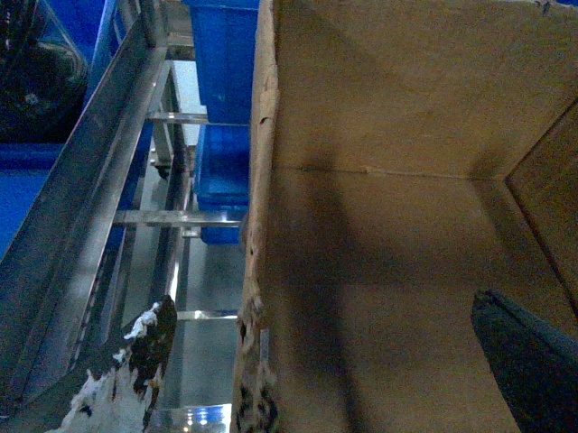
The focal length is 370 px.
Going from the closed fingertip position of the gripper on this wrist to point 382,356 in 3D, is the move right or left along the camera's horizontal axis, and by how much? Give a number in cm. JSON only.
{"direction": "right", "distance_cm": 5.9}

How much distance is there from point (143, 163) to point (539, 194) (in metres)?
0.525

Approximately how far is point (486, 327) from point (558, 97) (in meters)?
0.348

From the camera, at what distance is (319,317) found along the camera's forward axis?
0.317 metres

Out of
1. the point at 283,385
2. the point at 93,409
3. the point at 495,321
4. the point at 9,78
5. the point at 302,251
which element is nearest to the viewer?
the point at 93,409

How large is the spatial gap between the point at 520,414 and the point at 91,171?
47.7cm

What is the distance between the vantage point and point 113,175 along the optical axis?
0.459 meters

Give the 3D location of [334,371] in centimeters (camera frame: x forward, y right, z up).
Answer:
(29.4, 2.7, -11.9)

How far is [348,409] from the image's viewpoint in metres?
0.280

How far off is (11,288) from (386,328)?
308 mm

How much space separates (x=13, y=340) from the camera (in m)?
0.285

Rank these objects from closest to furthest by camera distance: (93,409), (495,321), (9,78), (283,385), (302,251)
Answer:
(93,409) → (495,321) → (283,385) → (302,251) → (9,78)

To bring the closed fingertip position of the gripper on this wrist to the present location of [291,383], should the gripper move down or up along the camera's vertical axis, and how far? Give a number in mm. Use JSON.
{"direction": "down", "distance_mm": 102}

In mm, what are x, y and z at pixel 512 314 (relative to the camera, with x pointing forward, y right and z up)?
(88, 51, -22)

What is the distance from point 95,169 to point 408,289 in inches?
15.49

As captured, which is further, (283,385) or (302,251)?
(302,251)

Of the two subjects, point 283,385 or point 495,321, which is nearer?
point 495,321

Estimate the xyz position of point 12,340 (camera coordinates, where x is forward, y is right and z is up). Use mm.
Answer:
(283, -227, -91)

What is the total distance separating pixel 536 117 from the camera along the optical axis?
14.40 inches

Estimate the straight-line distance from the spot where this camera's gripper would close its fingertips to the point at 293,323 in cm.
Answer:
22.0

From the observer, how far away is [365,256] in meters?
0.358

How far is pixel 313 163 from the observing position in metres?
0.404

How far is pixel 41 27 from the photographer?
0.543 metres

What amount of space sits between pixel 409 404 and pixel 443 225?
0.618ft

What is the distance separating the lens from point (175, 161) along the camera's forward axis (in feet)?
3.516

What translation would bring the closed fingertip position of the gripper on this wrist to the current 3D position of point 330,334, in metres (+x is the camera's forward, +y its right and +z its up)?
(0.210, 0.016, -0.071)

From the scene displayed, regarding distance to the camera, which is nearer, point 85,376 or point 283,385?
point 85,376
